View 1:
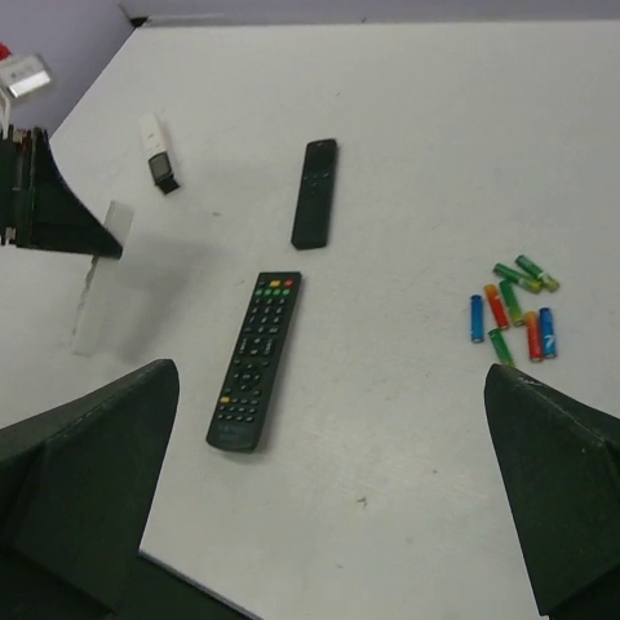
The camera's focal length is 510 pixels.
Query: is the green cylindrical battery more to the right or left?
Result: right
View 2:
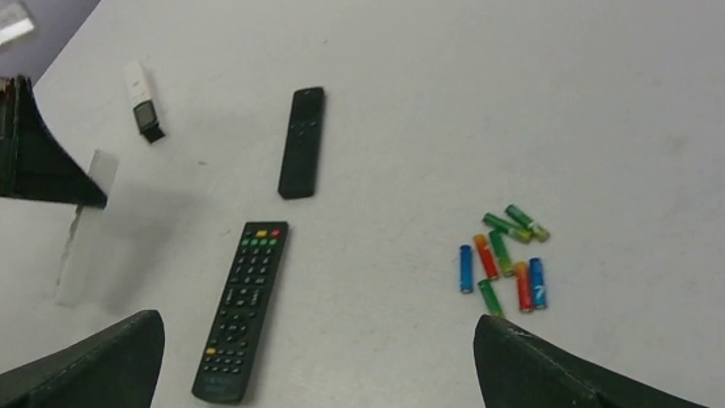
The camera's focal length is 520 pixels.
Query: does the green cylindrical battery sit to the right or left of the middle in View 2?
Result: right
